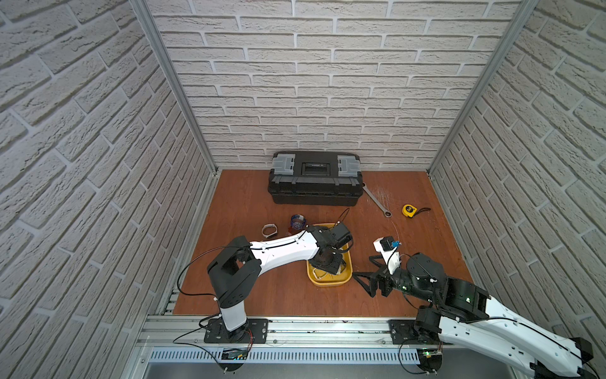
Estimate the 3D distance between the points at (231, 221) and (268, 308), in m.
0.409
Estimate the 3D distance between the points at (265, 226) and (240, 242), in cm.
51.6
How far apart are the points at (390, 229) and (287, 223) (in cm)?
45.7
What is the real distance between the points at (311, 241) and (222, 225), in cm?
58.3
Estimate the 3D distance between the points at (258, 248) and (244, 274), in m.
0.064
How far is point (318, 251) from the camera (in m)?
0.593
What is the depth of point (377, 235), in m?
0.993
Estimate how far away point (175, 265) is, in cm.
94.2
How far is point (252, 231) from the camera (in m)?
0.996
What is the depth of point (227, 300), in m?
0.455
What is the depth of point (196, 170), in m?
1.110
